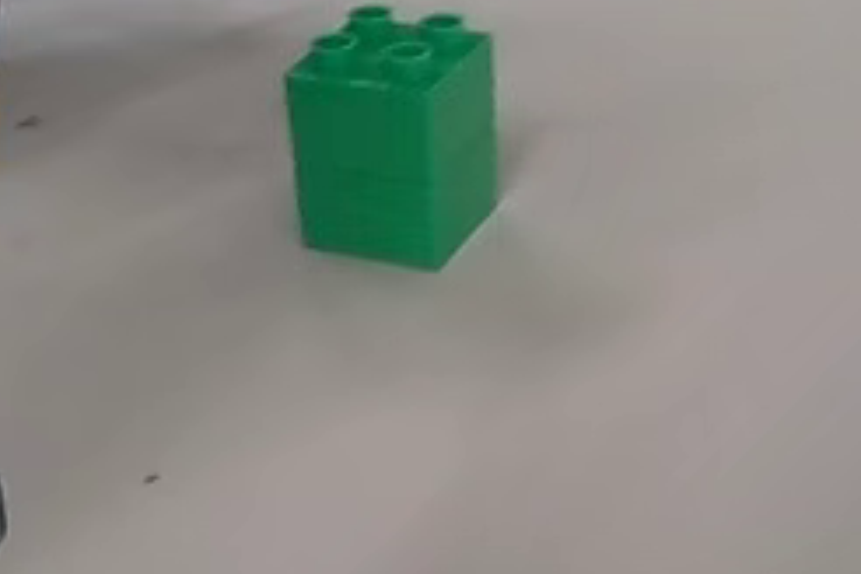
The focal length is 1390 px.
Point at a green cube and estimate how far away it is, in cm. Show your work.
Pixel: (390, 99)
Opposite edges: (392, 19), (392, 260)
Span in pixels = 260 - 19 = 241 px
Physical span ≈ 4.7 cm
Depth = focal length * physical span / span in pixels = 1390 * 4.7 / 241 = 27.1 cm
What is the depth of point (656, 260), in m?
0.269
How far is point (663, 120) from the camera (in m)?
0.317
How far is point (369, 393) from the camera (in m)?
0.239
